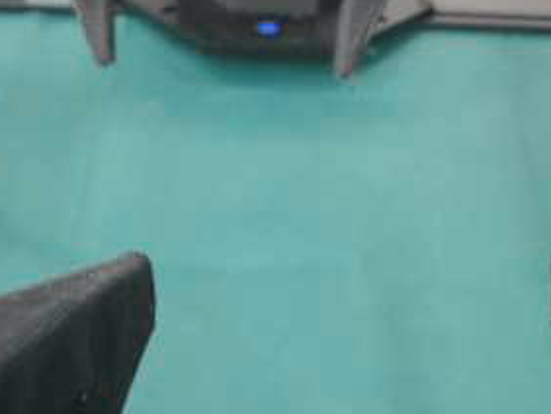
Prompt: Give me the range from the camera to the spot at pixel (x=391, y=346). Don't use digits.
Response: Fifty-six centimetres.

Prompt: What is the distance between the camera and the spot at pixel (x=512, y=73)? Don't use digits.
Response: Seventy-three centimetres.

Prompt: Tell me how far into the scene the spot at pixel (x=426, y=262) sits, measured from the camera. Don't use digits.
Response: Sixty centimetres.

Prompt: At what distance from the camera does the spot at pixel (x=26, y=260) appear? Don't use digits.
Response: Fifty-eight centimetres.

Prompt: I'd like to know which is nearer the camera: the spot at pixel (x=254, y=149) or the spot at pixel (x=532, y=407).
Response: The spot at pixel (x=532, y=407).

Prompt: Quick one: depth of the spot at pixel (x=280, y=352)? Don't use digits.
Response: Fifty-five centimetres.

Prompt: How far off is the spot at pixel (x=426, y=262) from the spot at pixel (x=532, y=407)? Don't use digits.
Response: Ten centimetres.

